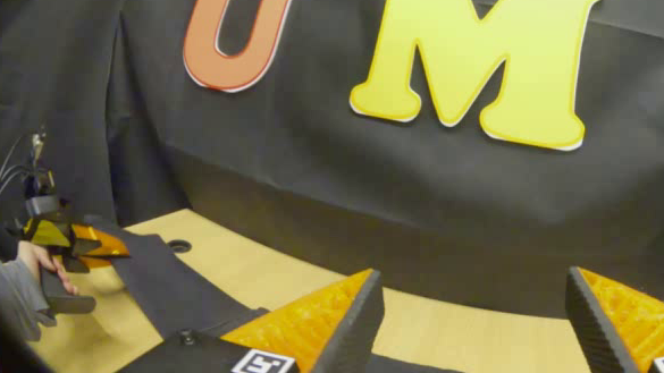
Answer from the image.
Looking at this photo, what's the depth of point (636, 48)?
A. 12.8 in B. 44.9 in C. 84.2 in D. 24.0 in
A
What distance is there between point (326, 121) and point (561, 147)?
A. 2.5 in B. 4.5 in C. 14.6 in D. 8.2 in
C
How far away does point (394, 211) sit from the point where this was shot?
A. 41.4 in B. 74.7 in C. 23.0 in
C
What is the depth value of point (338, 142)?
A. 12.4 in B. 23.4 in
B
